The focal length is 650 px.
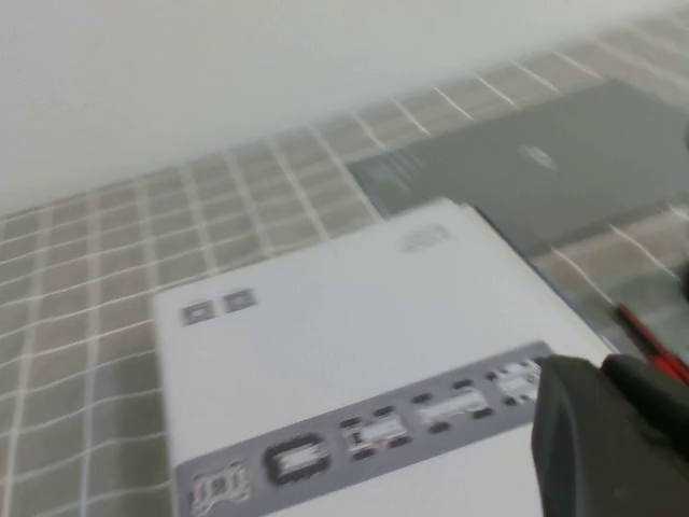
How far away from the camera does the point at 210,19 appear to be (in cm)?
62.6

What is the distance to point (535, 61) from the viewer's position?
73.0 centimetres

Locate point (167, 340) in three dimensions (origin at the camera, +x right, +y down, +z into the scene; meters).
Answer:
(-0.098, 0.042, 0.374)

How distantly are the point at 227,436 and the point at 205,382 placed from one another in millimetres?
42

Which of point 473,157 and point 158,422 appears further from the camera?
point 473,157

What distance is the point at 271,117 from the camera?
2.310ft

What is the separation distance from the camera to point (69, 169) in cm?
67.0

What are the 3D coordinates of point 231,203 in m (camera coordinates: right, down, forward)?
(-0.099, -0.060, 0.607)

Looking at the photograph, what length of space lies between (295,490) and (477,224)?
0.215m

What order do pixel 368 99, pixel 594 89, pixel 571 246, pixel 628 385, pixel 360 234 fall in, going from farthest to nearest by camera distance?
1. pixel 368 99
2. pixel 594 89
3. pixel 571 246
4. pixel 360 234
5. pixel 628 385

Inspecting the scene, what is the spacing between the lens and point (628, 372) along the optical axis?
106 millimetres

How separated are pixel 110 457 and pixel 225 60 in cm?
41.9

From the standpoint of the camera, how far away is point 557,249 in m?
0.466

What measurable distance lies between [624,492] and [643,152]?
53.0 centimetres

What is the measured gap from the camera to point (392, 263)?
15.73 inches

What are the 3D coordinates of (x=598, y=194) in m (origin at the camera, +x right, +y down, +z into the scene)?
(0.200, -0.056, 0.507)

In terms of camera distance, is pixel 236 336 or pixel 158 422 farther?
pixel 158 422

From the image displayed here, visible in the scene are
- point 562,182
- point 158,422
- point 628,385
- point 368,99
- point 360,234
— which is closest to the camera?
point 628,385

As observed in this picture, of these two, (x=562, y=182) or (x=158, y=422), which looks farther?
(x=562, y=182)

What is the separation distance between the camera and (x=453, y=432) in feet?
0.953

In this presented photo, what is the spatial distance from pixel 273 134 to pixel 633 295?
0.426m

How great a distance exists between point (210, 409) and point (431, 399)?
109 millimetres

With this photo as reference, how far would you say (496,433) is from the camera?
0.286m
